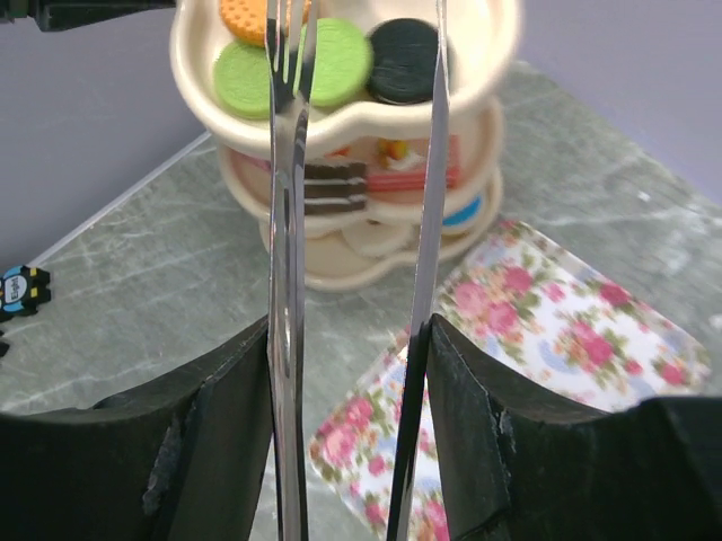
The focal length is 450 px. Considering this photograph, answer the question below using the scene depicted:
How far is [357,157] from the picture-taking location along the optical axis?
0.935 ft

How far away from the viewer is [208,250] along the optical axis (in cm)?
47.9

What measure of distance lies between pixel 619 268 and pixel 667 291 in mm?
44

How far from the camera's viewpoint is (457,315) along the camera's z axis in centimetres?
41.7

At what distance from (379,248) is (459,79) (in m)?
0.229

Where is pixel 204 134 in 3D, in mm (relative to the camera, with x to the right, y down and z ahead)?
(-199, -162, 533)

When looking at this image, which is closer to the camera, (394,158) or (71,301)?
(394,158)

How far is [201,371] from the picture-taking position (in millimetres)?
94

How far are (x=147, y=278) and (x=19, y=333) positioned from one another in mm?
152

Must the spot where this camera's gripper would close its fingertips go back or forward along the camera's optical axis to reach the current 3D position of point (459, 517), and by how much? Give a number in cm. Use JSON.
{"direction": "back", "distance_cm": 6.2}

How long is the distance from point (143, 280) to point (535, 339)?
405 mm

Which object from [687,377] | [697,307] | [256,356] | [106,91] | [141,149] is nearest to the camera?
[256,356]

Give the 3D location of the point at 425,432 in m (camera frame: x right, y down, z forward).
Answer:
(0.049, 0.143, 0.387)

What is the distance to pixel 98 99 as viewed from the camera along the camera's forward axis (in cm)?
45.6

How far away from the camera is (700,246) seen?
41.0cm

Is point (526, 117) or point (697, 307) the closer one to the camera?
point (697, 307)

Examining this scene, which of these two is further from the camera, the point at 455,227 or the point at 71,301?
the point at 71,301

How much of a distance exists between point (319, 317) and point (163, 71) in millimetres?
319

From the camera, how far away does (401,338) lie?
1.377 ft

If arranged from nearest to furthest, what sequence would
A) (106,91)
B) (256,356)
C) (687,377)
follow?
(256,356), (687,377), (106,91)

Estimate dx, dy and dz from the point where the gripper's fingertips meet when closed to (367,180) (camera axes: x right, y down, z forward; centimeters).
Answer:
(0.4, -7.7, 14.6)

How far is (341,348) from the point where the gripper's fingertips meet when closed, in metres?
0.282

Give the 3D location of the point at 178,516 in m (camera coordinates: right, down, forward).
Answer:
(-0.031, 0.040, 0.071)

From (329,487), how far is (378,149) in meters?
0.290

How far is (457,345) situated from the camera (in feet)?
0.362

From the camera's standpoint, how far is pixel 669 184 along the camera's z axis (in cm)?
43.3

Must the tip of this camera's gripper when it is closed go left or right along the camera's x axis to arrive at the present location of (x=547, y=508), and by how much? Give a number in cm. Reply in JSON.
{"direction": "right", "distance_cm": 2.6}
